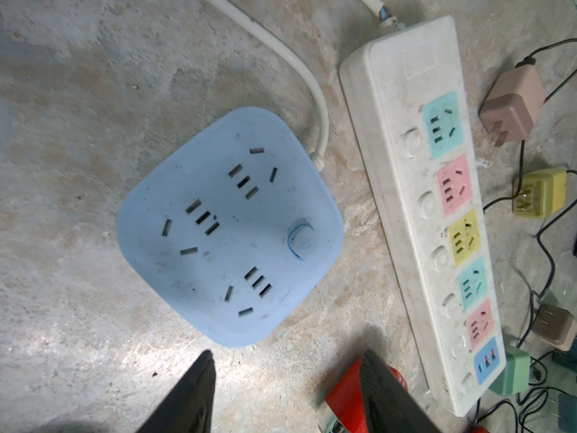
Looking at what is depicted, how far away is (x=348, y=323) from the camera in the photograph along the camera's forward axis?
19.2cm

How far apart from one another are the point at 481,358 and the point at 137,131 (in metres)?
0.32

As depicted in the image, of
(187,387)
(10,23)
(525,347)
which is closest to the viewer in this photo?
(187,387)

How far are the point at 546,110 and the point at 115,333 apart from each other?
0.44 metres

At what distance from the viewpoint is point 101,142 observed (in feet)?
0.39

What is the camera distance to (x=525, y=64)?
0.21m

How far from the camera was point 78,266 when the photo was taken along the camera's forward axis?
0.12m

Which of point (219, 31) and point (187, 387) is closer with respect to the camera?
point (187, 387)

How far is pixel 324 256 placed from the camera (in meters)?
0.14

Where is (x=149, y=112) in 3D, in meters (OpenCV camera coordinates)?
(-0.071, -0.049, 0.124)

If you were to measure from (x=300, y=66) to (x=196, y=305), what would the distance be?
13.9 cm

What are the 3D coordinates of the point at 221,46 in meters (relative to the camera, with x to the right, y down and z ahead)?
(-0.037, -0.087, 0.134)

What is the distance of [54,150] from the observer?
0.11 m

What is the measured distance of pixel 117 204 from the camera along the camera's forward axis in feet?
0.40

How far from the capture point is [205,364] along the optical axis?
8.3cm

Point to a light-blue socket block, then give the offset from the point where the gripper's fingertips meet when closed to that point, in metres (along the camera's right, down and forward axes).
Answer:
[230,225], offset (-0.028, -0.048, 0.023)

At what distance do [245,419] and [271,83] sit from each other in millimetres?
208

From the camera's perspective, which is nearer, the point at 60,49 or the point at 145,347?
the point at 60,49
